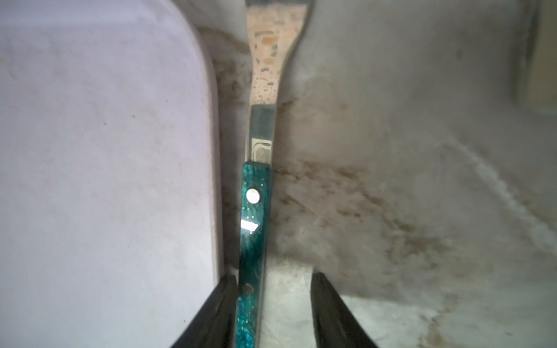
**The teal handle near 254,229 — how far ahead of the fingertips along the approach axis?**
0.006 meters

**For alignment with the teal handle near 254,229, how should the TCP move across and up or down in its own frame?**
left by 0.010 meters, up by 0.027 meters

